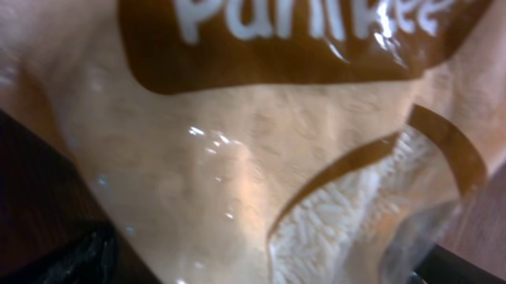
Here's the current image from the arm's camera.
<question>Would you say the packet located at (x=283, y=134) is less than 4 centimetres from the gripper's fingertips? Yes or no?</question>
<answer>No.</answer>
